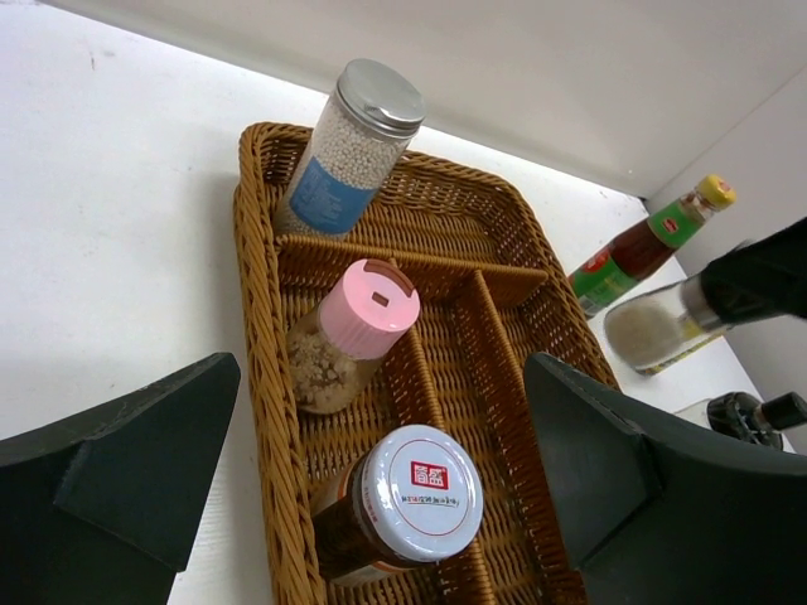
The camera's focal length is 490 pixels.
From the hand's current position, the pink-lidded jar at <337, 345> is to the left.
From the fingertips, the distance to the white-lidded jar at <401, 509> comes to 9.9 cm.
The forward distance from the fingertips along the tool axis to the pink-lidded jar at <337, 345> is 7.4 cm.
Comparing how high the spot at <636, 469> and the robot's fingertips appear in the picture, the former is lower.
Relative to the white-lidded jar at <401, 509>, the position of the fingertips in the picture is higher.
